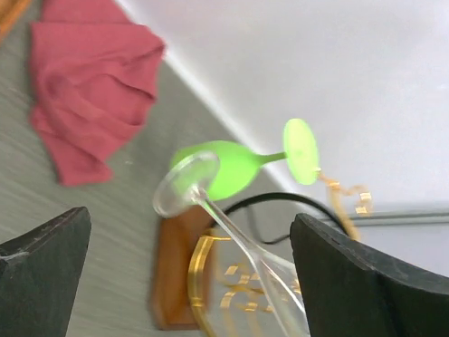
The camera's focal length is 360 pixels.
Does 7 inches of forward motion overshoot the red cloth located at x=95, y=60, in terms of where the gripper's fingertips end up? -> No
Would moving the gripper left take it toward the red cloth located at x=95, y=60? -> Yes
